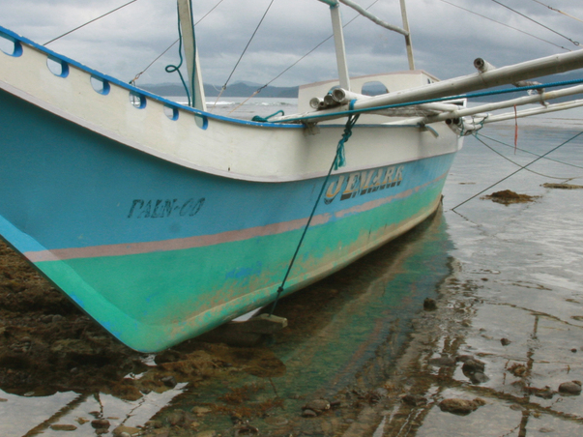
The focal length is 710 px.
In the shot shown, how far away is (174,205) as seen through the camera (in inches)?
229

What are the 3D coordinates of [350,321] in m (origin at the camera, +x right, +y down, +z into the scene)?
(0.65, 1.11, 7.94)

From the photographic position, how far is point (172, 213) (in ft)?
19.1

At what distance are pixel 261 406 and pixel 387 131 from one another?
17.0ft

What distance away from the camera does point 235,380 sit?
5939mm

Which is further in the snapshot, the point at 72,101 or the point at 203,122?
the point at 203,122

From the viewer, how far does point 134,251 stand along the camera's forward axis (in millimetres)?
5667

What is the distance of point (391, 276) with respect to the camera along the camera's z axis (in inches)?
405

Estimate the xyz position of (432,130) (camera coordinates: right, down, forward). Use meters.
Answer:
(2.42, -1.53, 12.16)

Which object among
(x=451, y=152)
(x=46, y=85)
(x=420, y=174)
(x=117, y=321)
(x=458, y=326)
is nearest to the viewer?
(x=46, y=85)

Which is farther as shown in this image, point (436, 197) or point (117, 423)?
point (436, 197)

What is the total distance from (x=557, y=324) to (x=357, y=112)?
3.24 meters

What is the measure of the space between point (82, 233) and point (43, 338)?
1.60 meters

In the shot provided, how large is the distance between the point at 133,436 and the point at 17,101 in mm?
2303

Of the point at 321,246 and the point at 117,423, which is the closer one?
the point at 117,423

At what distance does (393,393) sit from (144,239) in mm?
2335

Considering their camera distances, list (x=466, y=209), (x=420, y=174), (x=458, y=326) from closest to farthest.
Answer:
(x=458, y=326) < (x=420, y=174) < (x=466, y=209)

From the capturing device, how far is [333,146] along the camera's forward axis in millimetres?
7900

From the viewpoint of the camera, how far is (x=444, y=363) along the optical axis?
259 inches

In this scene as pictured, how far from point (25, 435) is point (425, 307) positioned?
5.02 metres

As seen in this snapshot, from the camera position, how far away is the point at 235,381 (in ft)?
19.4

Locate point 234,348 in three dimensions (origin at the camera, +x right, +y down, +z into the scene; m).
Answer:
(-0.53, 1.20, 6.78)

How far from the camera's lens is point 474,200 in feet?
63.4
